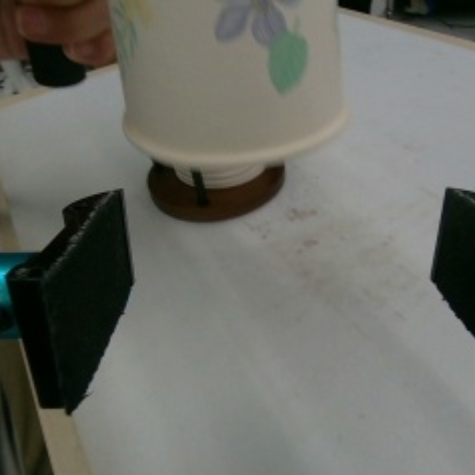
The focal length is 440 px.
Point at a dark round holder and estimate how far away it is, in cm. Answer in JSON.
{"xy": [191, 203], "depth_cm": 31.0}
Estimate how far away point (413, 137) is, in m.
0.37
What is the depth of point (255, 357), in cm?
22.3
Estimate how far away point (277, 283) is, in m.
0.26
